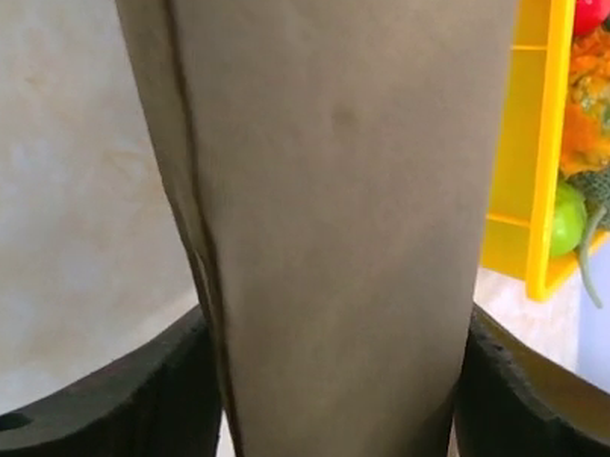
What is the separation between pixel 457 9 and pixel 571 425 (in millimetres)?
52

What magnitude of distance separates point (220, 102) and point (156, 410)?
0.146ft

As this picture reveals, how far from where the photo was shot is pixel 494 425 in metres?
0.09

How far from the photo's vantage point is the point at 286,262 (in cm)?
7.5

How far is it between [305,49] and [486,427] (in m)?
0.07

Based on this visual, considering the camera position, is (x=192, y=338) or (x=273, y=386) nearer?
(x=273, y=386)

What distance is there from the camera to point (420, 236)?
0.270ft

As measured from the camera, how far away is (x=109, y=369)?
0.10 m

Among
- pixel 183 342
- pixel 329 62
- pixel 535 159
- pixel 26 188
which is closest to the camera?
pixel 329 62

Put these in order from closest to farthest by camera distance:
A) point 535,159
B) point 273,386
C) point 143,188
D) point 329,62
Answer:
point 329,62 → point 273,386 → point 143,188 → point 535,159

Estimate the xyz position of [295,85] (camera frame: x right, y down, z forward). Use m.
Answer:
(-0.001, -0.015, 0.064)

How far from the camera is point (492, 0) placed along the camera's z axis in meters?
0.07

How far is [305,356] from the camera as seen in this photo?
3.32 inches

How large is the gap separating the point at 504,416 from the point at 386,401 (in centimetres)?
1.9

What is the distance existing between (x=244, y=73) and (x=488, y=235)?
41.4 cm

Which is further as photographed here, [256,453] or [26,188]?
[26,188]

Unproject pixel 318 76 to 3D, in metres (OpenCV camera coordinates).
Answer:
(0.002, -0.017, 0.065)

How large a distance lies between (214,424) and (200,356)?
18 mm

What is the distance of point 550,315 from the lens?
0.66m

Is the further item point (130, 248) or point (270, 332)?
point (130, 248)

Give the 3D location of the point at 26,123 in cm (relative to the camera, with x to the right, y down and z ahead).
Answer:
(-8.9, -3.4, 19.7)

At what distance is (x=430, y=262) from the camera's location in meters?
0.09

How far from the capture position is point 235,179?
6.7 centimetres
